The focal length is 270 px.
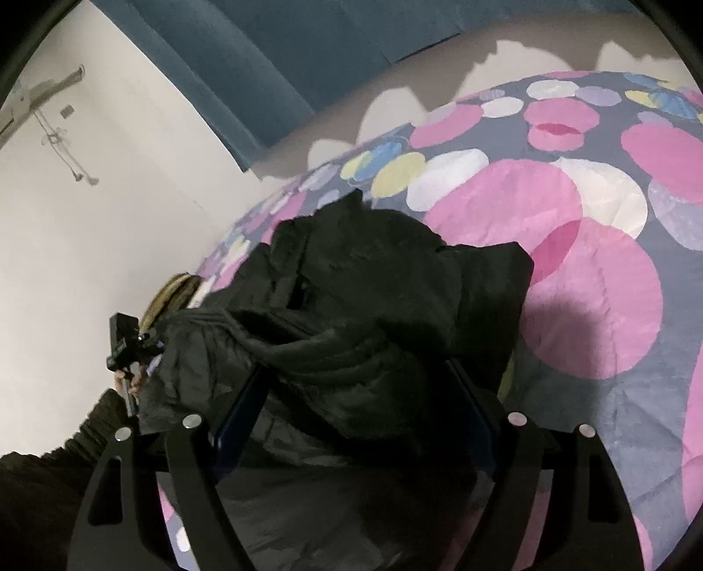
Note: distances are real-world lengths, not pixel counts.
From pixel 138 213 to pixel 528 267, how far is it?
138.9cm

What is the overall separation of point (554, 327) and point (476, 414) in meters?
0.083

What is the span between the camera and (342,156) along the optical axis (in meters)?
0.588

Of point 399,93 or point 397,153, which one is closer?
point 397,153

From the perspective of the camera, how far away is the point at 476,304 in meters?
0.141

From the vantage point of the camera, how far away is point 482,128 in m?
0.280

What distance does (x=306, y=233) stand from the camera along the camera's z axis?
1.143ft

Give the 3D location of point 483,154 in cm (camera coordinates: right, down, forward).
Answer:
(14.8, -15.9, 24.9)

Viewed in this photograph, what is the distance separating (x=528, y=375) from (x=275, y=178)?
3.152 feet

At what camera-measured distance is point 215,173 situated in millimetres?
929

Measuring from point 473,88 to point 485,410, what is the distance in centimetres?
65.8

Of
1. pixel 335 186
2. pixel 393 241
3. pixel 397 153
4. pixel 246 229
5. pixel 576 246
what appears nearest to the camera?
pixel 576 246

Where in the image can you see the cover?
(593, 285)

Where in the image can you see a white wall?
[88, 197]

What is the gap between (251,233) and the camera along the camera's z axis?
2.247ft

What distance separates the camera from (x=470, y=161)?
0.257 metres

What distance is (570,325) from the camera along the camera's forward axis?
11.2 centimetres

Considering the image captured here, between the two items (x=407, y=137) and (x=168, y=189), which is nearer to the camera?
(x=407, y=137)

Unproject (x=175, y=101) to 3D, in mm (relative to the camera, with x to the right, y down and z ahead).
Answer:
(-660, -724, 643)
